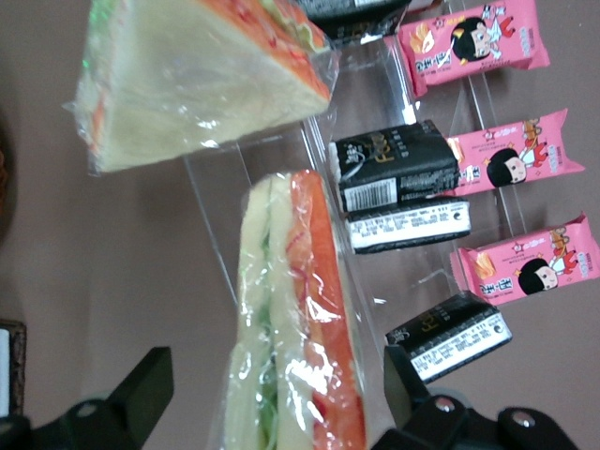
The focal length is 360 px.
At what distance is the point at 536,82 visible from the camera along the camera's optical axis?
343 mm

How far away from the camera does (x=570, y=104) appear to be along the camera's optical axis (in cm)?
34.4

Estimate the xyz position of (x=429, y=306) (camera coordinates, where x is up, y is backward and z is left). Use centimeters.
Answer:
(-8.2, -36.8, -12.9)

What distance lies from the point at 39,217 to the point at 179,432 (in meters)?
0.28

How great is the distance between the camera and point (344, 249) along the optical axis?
217 mm

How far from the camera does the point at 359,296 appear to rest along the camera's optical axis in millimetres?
371

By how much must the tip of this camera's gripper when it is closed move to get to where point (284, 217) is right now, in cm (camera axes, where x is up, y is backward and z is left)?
(5.7, -2.7, 0.0)

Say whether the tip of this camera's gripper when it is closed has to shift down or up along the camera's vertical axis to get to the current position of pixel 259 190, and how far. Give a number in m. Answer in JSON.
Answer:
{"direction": "up", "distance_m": 0.072}

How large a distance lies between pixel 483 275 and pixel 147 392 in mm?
269

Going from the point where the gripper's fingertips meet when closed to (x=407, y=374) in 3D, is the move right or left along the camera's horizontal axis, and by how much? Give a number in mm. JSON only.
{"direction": "right", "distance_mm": 43}

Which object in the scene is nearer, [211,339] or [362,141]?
[362,141]

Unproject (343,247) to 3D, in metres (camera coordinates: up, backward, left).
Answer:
(-0.013, -0.216, -0.024)

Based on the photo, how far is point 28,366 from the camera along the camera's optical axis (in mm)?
398

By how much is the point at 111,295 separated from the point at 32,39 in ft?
0.89

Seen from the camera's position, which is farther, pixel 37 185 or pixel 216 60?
pixel 37 185

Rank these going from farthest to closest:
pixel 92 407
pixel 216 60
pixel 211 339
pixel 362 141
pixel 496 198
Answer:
pixel 211 339 → pixel 496 198 → pixel 362 141 → pixel 216 60 → pixel 92 407

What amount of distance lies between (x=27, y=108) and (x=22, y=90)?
1.8 cm

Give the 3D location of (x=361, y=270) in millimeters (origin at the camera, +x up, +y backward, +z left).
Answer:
(-46, -367, -58)

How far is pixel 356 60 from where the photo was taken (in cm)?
34.4

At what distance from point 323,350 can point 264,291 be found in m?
0.04

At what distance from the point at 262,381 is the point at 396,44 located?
27.1 cm

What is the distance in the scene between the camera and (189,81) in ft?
0.46

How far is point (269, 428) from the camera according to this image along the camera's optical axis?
0.13 m

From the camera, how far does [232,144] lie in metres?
0.36

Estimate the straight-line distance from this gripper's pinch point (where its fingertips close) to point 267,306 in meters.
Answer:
0.02

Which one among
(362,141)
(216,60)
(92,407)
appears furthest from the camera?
(362,141)
